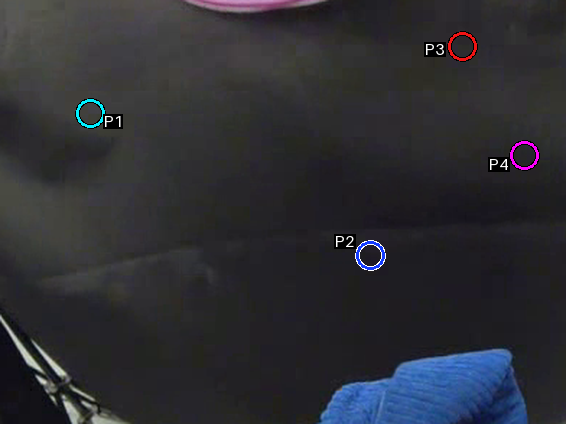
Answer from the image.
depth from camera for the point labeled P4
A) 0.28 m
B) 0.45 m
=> B
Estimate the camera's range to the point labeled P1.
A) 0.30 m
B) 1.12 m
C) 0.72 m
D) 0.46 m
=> D
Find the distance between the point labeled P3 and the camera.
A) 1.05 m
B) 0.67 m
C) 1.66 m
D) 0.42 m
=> D
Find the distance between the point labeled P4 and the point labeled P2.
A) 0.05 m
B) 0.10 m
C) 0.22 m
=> C
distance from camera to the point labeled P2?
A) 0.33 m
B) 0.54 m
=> B
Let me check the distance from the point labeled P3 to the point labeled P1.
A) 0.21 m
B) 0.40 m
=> B
